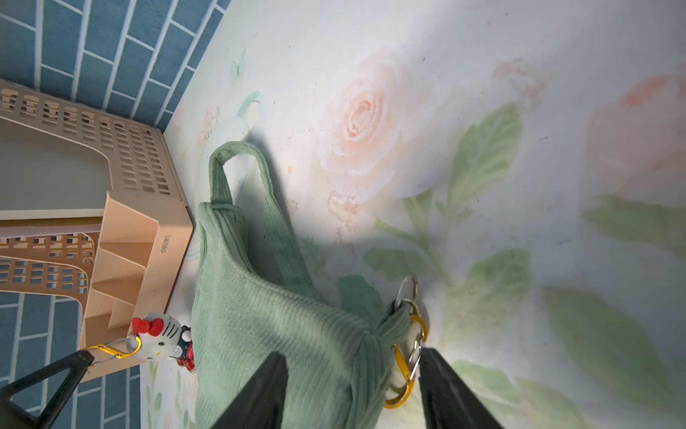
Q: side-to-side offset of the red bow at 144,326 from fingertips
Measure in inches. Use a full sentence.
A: The side offset from the fingertips to the red bow at 144,326 works out to 9.3 inches left.
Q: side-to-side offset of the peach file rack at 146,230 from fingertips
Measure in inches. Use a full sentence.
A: The side offset from the fingertips to the peach file rack at 146,230 works out to 12.4 inches left.
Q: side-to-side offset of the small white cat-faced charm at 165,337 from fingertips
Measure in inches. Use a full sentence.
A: The side offset from the fingertips to the small white cat-faced charm at 165,337 works out to 8.6 inches left.
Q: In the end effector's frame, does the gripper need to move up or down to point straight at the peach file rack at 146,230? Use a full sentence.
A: In the gripper's frame, the vertical direction toward the peach file rack at 146,230 is down.
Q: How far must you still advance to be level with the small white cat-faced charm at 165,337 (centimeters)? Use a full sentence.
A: Looking down the gripper's axis, the fingertips are behind the small white cat-faced charm at 165,337 by 13.7 centimeters.
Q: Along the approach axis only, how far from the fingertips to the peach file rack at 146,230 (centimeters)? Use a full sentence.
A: The approach depth from the fingertips to the peach file rack at 146,230 is about 26.6 centimeters.
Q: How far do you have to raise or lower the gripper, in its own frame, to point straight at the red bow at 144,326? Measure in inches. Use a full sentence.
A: The up/down move of the end effector in its own frame that lines it up with the red bow at 144,326 is 5.4 inches down.
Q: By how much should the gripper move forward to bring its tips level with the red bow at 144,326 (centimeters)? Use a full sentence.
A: The forward offset of the red bow at 144,326 from the gripper's fingertips along the tool axis is 13.4 centimeters.
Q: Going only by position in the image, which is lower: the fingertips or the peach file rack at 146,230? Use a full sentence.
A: The fingertips are lower in the image.
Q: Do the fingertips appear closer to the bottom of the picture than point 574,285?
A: Yes.
